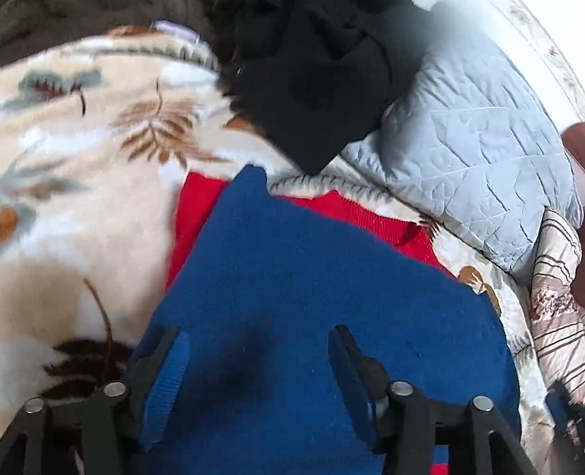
lens-to-point (438, 175) distance:
38.5 cm
depth of the leaf-patterned fleece blanket seen at (33, 191):
15.8 cm
depth order point (148, 272) vs the pale blue quilted pillow seen at (478, 152) - farther:
The pale blue quilted pillow seen at (478, 152)
line length the pale blue quilted pillow seen at (478, 152) to point (433, 190):
11.0 cm
point (30, 358) to the leaf-patterned fleece blanket seen at (33, 191) straight line:
13.5 cm
